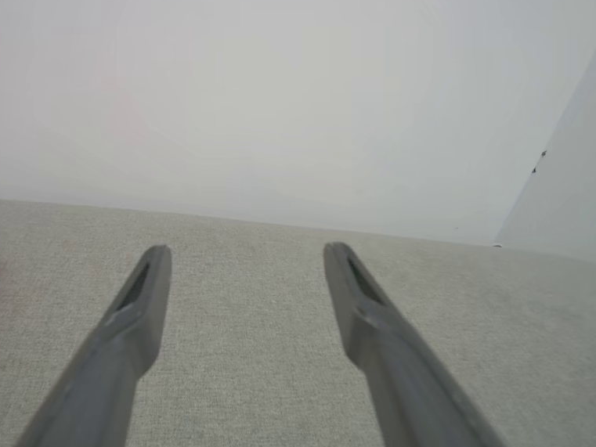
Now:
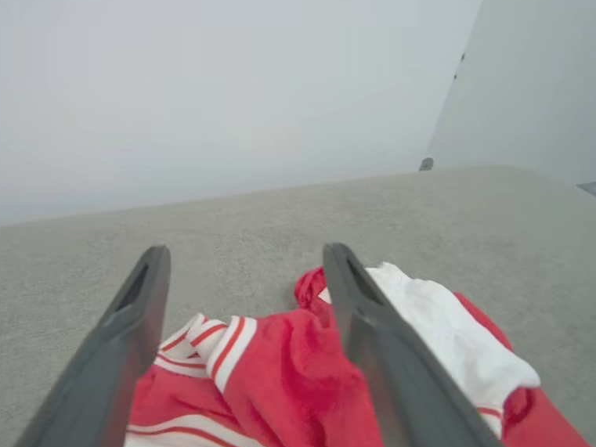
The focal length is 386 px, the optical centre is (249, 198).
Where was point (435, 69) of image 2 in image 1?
[515, 156]
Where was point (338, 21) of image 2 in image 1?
[430, 96]
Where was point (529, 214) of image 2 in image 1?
out of view
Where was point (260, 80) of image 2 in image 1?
[351, 134]
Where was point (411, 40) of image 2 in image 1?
[495, 125]
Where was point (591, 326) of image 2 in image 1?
out of view
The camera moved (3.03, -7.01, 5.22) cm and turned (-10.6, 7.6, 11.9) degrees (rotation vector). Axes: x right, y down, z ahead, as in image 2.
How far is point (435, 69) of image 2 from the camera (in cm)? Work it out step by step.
Match in image 1: (515, 156)
Lens distortion: small
Without the rotation = (515, 156) rotated by (10.6, -7.6, -11.9) degrees = (436, 40)
Disparity in y = 40 − 69 = -29 px
Pixels from centre = 40 − 198 = -158 px
Depth = (focal length × move down − pixels from centre × move ahead) ÷ disparity = (386 × (-7.01) − (-158) × 5.22) ÷ (-29) = (-2705.86 − (-824.76)) ÷ (-29) = -1881.1 ÷ (-29) = 64.9 cm
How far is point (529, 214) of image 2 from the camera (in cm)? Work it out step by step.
Match in image 1: out of view, so can't triangulate
Estimated depth ≈ 43.9 cm
